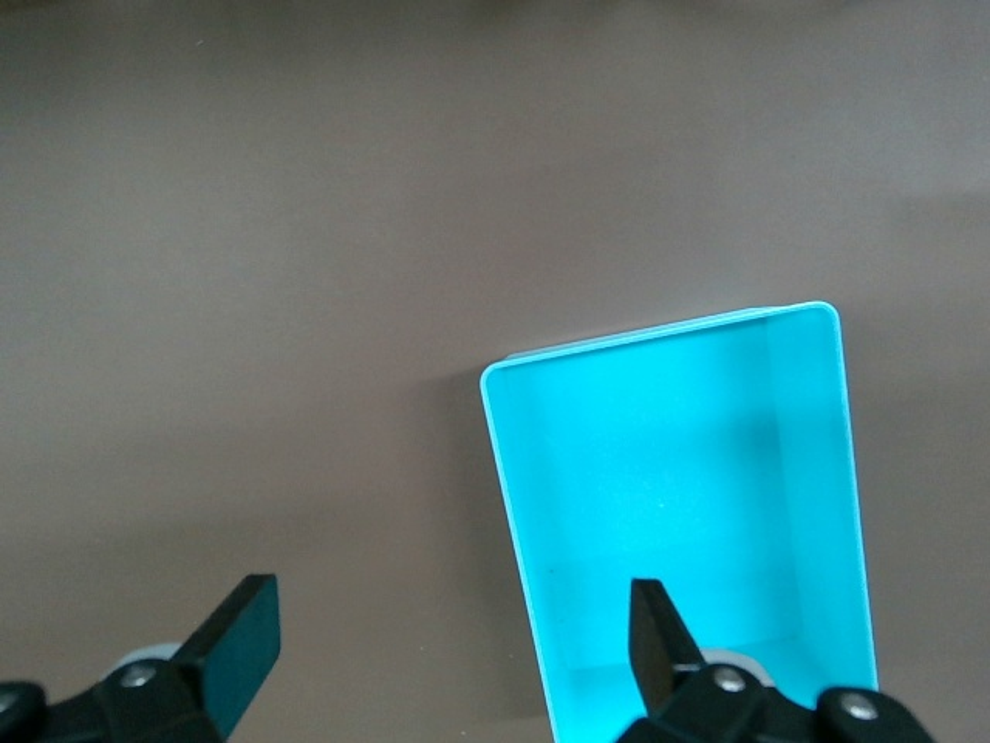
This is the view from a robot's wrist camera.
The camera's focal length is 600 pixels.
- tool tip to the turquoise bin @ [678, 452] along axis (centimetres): 34.4
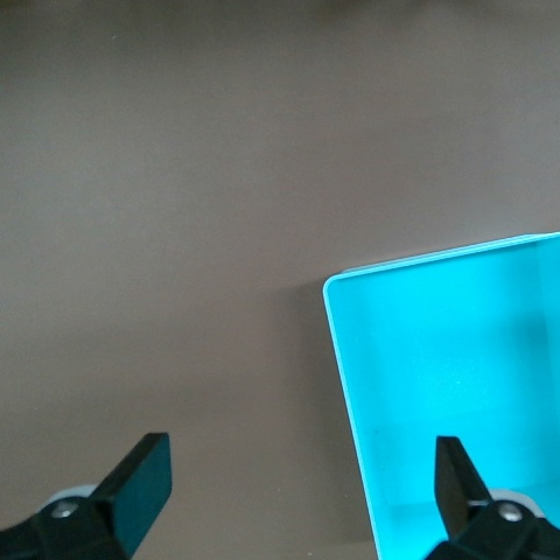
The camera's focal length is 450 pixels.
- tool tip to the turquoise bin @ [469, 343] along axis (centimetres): 34.7
